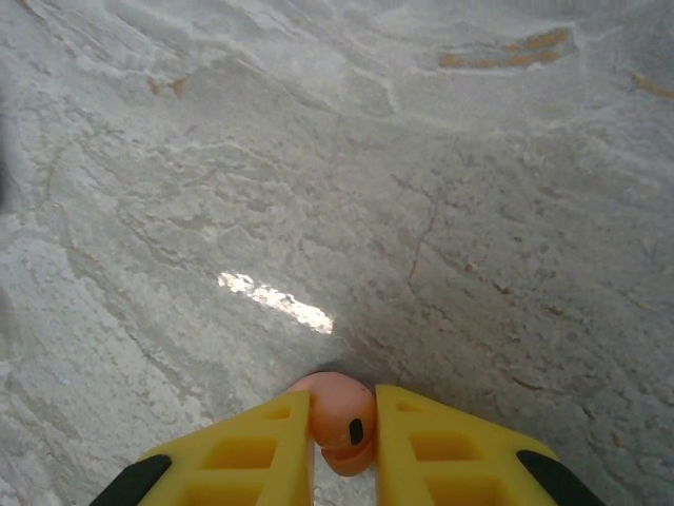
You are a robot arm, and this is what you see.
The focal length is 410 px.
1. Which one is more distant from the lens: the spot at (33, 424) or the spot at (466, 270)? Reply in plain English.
Of the spot at (33, 424) and the spot at (466, 270), the one farther from the camera is the spot at (33, 424).
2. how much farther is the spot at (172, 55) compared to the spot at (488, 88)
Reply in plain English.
Compared with the spot at (488, 88), the spot at (172, 55) is farther from the lens by 24 mm.
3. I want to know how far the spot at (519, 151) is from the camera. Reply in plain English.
Seen from the camera, the spot at (519, 151) lies at a depth of 80 mm.
